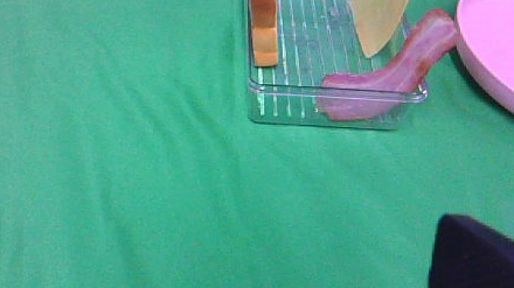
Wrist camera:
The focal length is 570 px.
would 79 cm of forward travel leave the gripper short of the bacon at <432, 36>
No
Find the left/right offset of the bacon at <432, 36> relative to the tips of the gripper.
Right: 17.8 cm
